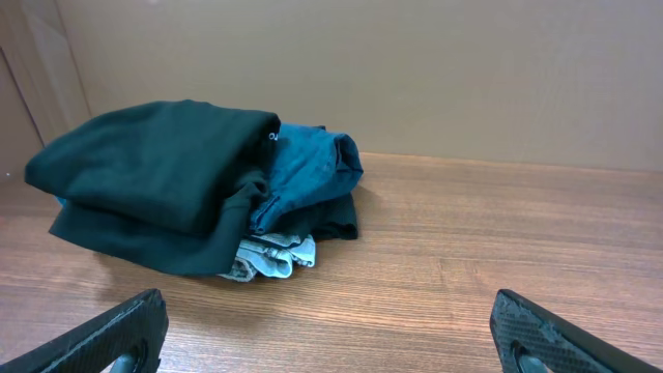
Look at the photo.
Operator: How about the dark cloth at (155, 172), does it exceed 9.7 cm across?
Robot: Yes
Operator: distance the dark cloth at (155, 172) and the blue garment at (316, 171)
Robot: About 15.5 cm
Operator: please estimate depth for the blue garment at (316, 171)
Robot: About 36.4 cm
